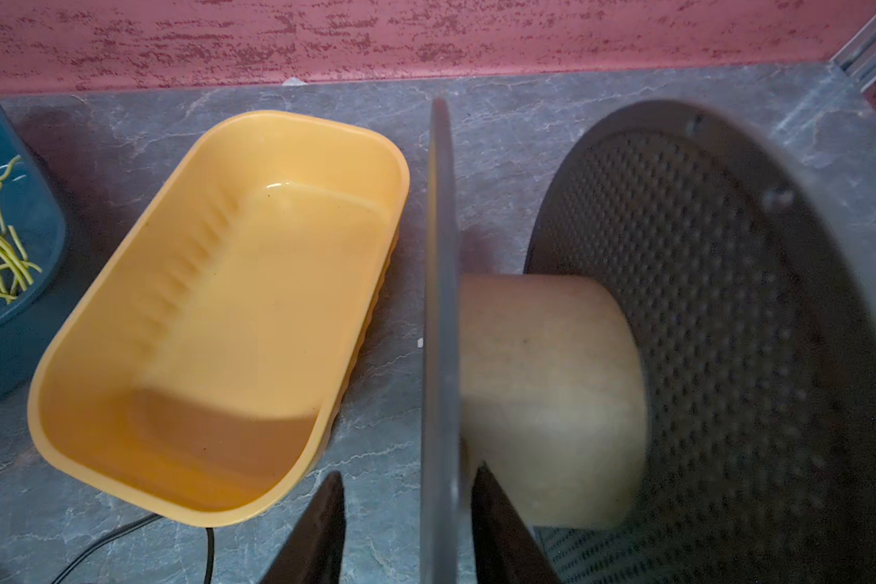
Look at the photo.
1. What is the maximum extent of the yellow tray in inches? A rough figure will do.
10
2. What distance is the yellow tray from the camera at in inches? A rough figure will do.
8
